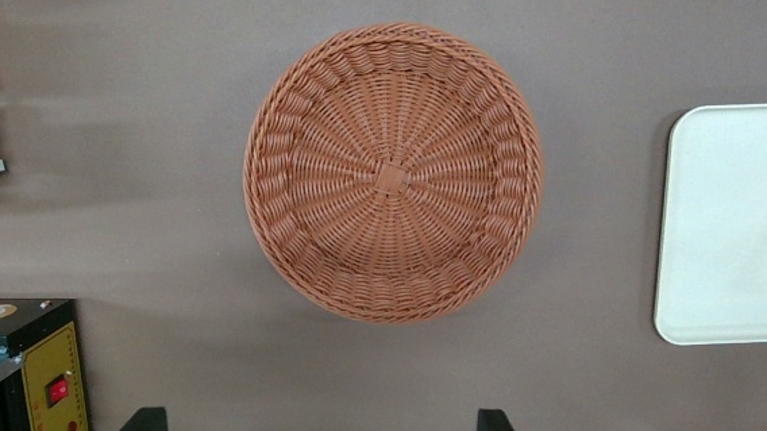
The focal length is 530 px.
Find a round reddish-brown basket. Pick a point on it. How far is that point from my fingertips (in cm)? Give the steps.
Where the fingertips would meet: at (326, 416), depth ≈ 16.3 cm
Round reddish-brown basket: at (393, 157), depth ≈ 55.1 cm
Ahead = object depth − fingertip depth = 55.1 − 16.3 = 38.8 cm
Right of the fingertips ≈ 4.2 cm
Down from the fingertips ≈ -14.8 cm
Distance = √(ahead² + right² + down²) = √(38.8² + 4.2² + (-14.8)²) = 41.7 cm
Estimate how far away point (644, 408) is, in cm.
62.5
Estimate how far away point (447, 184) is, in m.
0.555
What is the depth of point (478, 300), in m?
0.598
